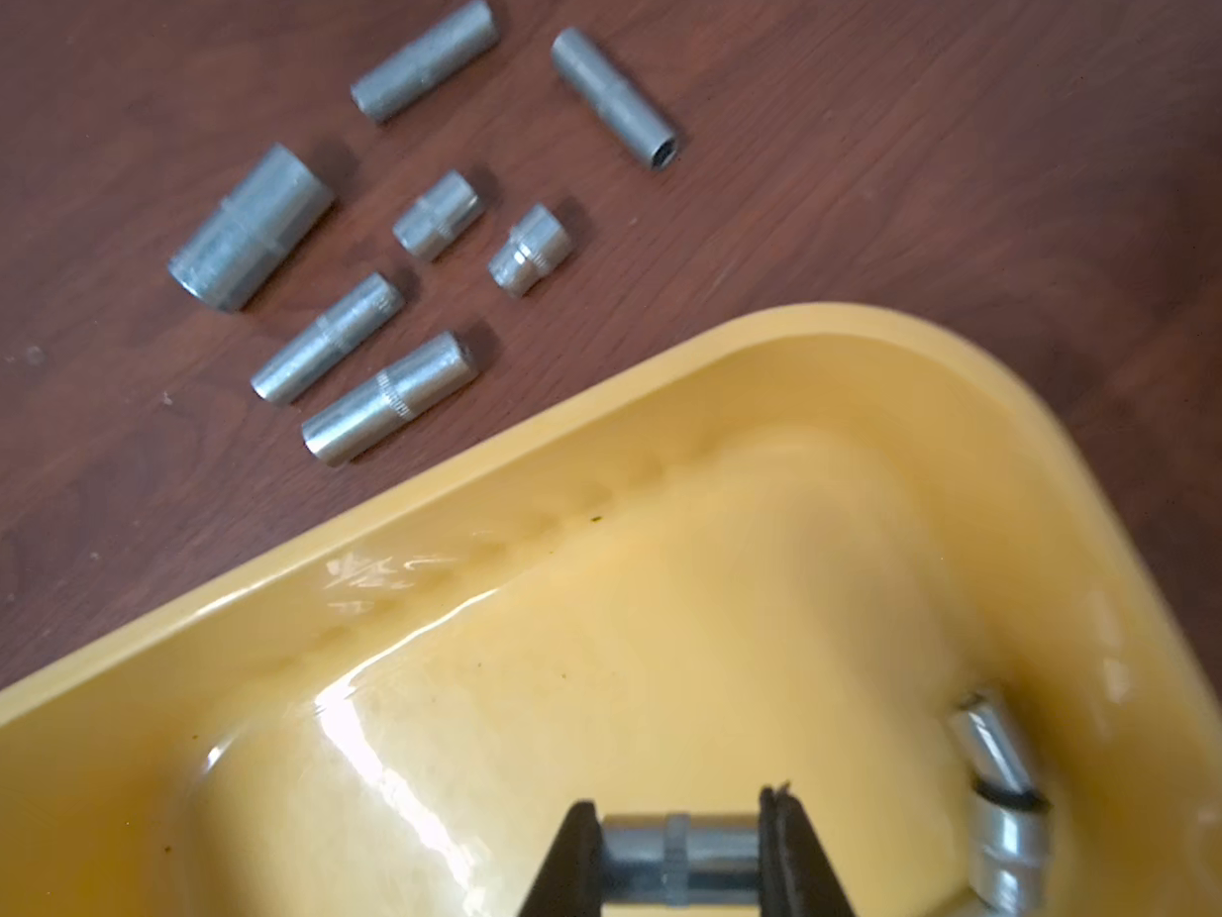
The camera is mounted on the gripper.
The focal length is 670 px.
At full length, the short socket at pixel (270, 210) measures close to 4.4 cm.
